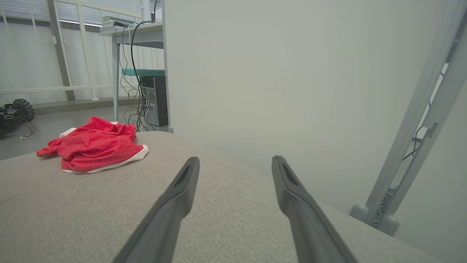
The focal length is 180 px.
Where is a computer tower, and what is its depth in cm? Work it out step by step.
Location: (153, 83)
Edge pixels: (152, 76), (156, 125)
Size in the image = sqrt((156 - 152)^2 + (125 - 76)^2) = 49 px
Physical size: about 40.7 cm
Distance = focal length * physical size / size in the image = 180 * 40.7 / 49 = 149.5 cm
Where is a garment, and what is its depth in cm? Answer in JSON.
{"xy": [96, 147], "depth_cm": 31.7}
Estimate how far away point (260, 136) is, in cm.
63.8
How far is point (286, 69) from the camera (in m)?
0.53
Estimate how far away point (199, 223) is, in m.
0.22
